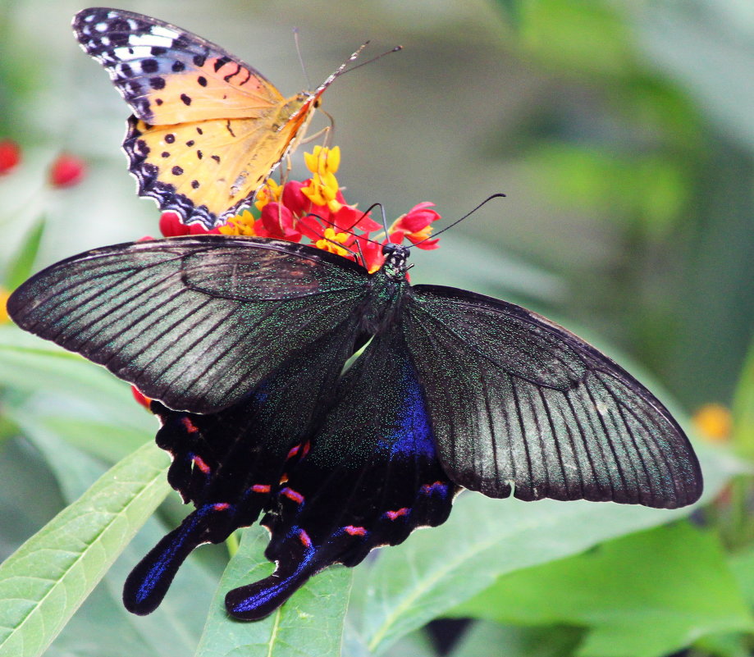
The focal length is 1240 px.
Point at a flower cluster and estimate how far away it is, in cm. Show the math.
Position in the image: (320, 217)
Edge pixels: (165, 212), (436, 220)
Apparent size = √((436 − 165)² + (220 − 212)²) = 271 px
Real size ≈ 4.1 cm
Distance from the camera = focal length × real size ÷ apparent size = 1240 × 4.1 ÷ 271 = 18.8 cm
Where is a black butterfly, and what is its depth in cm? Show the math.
Position in the image: (353, 422)
Edge pixels: (13, 318), (697, 466)
Apparent size = √((697 − 13)² + (466 − 318)²) = 700 px
Real size ≈ 9.7 cm
Distance from the camera = focal length × real size ÷ apparent size = 1240 × 9.7 ÷ 700 = 17.2 cm
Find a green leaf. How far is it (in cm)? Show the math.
Position in the image: (491, 551)
Edge pixels: (357, 604), (738, 463)
Apparent size = √((738 − 357)² + (604 − 463)²) = 406 px
Real size ≈ 6.4 cm
Distance from the camera = focal length × real size ÷ apparent size = 1240 × 6.4 ÷ 406 = 19.5 cm
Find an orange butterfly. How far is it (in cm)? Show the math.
Position in the image: (194, 113)
Edge pixels: (83, 10), (265, 180)
Apparent size = √((265 − 83)² + (180 − 10)²) = 249 px
Real size ≈ 4.1 cm
Distance from the camera = focal length × real size ÷ apparent size = 1240 × 4.1 ÷ 249 = 20.4 cm
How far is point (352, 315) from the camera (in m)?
0.182
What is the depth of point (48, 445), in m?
0.201
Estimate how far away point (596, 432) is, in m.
0.168
